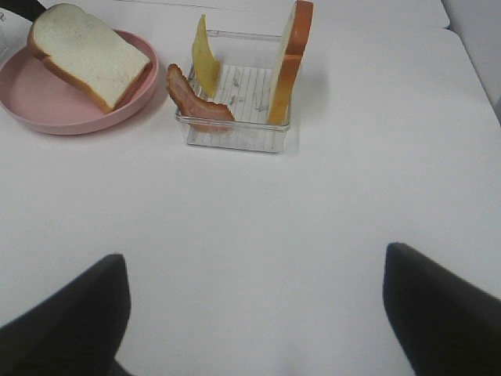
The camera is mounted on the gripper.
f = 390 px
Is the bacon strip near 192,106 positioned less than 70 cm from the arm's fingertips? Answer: yes
